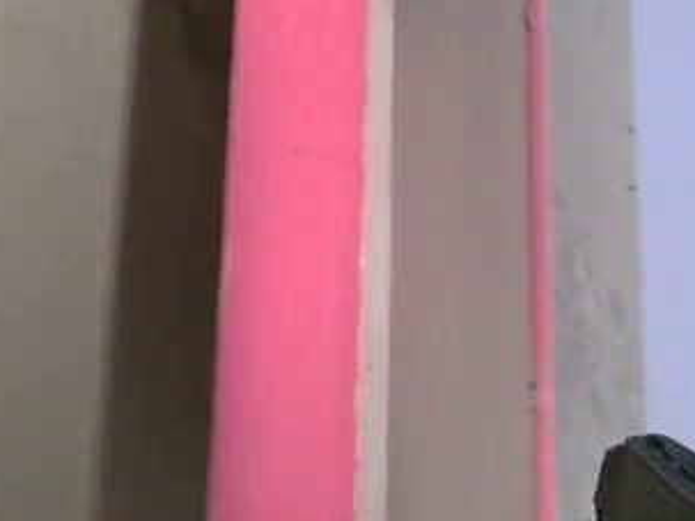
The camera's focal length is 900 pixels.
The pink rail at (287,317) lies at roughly 4.8 inches from the camera.
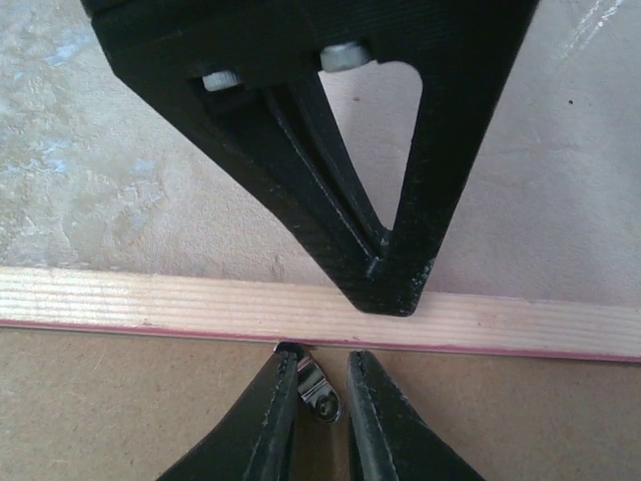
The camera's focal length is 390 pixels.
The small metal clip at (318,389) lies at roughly 3.9 inches from the camera.
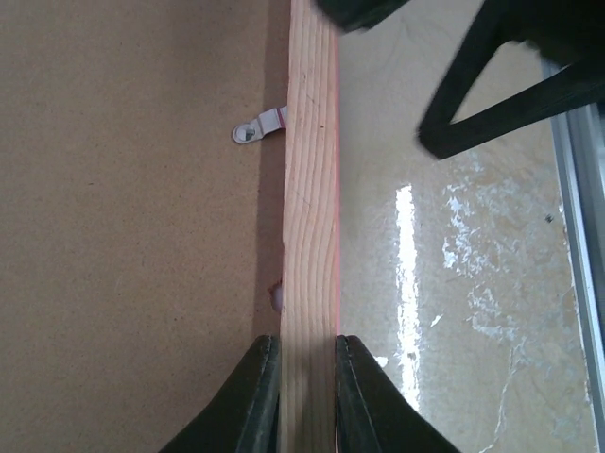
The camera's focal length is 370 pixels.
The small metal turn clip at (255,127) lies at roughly 9.4 inches from the camera.
